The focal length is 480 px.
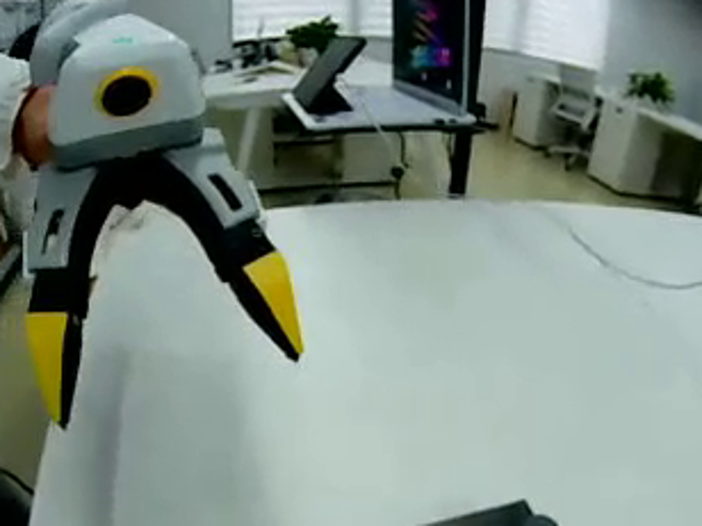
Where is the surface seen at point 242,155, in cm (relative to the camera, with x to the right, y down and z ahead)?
(-43.3, -45.0, 191.3)

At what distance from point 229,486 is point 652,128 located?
3945mm

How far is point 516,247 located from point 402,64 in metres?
0.536

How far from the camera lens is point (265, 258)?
0.748ft

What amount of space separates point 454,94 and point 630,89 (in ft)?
12.331

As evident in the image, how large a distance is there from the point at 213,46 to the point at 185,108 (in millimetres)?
4299

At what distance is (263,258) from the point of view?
0.747 ft

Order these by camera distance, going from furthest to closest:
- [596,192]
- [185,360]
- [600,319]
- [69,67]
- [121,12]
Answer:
[596,192]
[600,319]
[185,360]
[121,12]
[69,67]

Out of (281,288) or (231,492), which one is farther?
(231,492)

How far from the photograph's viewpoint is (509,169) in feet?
11.784

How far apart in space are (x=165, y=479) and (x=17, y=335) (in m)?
1.721

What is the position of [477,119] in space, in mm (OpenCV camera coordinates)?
(203, -247, 765)

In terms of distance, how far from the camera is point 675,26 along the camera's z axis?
13.761 feet

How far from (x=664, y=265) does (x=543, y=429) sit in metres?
0.422

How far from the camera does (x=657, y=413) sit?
32.3 centimetres

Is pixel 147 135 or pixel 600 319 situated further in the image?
pixel 600 319

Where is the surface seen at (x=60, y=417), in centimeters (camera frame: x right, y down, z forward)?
(-12.5, 5.8, 17.2)

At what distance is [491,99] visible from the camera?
4.570m

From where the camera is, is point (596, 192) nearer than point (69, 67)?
No

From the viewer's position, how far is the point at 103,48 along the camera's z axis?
175 mm

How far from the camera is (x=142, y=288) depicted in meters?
0.464

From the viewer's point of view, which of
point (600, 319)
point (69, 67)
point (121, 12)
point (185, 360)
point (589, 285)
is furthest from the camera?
point (589, 285)

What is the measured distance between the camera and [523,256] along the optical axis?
1.807 feet
